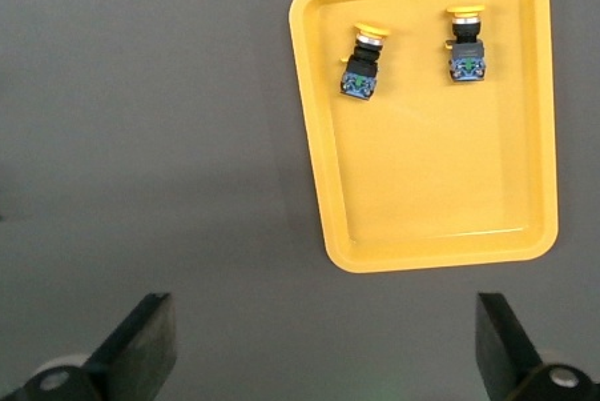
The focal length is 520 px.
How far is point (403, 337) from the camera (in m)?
0.658
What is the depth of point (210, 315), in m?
0.676
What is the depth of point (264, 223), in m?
0.635
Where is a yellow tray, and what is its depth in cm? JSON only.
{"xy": [435, 171], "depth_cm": 59.6}
